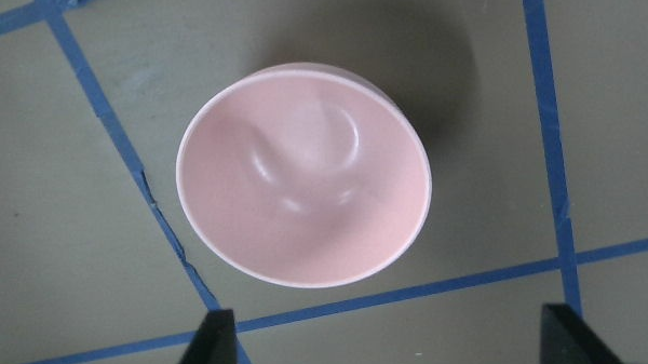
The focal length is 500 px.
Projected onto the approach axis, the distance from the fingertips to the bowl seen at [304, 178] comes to 0.134 m.
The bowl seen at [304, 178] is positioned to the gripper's left.
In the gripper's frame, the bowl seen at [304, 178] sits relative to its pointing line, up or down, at 0.020 m up.
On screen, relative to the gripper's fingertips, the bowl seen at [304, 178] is higher.
